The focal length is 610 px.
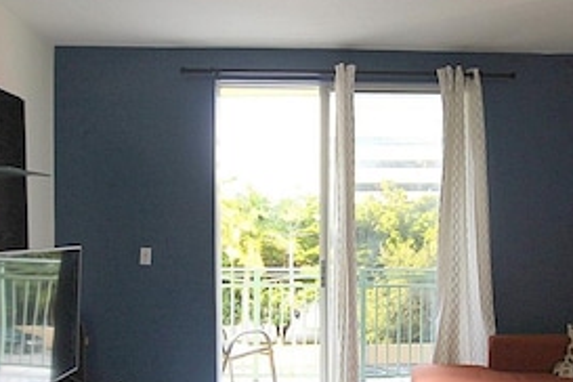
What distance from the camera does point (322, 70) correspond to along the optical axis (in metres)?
4.24

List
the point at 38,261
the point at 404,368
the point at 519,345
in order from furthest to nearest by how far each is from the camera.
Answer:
the point at 404,368, the point at 519,345, the point at 38,261

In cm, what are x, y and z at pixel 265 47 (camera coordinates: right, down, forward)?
(-12, -95, 424)

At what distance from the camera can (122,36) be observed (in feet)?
13.4

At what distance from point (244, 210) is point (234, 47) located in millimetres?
1534

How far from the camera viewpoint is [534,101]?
4.25 meters

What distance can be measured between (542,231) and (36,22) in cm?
352

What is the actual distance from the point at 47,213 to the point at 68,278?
3.08 ft

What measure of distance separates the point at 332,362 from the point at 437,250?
104 centimetres

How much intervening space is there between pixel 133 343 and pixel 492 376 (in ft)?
7.80

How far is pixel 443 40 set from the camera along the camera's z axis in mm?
3995

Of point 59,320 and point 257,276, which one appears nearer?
point 59,320

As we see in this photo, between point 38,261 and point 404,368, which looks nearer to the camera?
point 38,261

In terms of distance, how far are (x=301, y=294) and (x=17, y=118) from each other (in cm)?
265

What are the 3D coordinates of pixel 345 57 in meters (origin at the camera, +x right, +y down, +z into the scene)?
(0.42, -0.90, 4.26)

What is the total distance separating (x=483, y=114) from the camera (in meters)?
4.20

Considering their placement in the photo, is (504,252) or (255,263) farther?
(255,263)

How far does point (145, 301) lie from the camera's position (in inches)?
166

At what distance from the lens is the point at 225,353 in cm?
478

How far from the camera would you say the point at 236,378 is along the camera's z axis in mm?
5109

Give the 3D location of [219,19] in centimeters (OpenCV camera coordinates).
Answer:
(-37, -97, 369)

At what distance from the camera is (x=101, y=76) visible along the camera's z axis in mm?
4333

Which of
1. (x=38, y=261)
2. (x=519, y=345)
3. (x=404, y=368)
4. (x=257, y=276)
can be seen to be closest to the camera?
(x=38, y=261)
